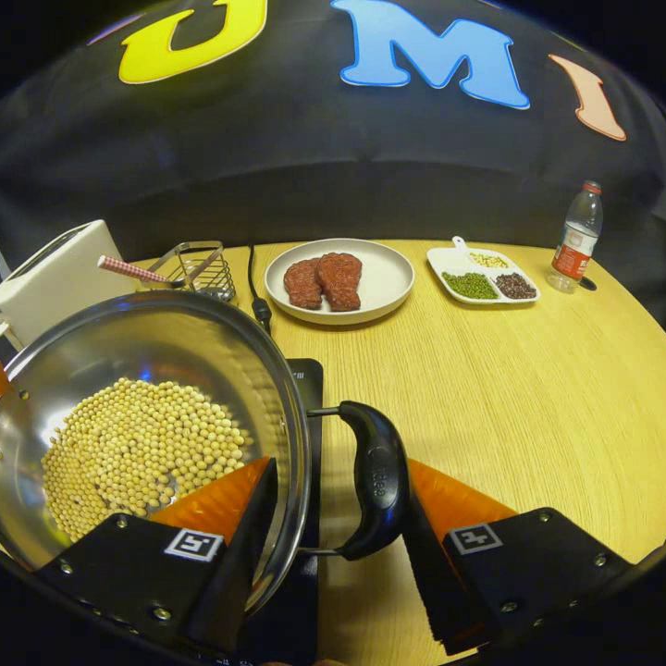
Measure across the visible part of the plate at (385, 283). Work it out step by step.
Physical span: about 19.9 cm
Edge pixels: (265, 282), (413, 282)
Span in pixels = 413 - 265 = 148 px
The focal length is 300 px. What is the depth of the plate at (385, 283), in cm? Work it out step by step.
Distance = focal length * physical span / span in pixels = 300 * 19.9 / 148 = 40.3 cm
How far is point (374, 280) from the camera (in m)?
0.404
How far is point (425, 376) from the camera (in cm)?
28.4
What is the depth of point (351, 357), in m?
0.311
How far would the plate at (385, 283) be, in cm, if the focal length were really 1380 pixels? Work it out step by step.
Distance = focal length * physical span / span in pixels = 1380 * 19.9 / 148 = 185.6 cm
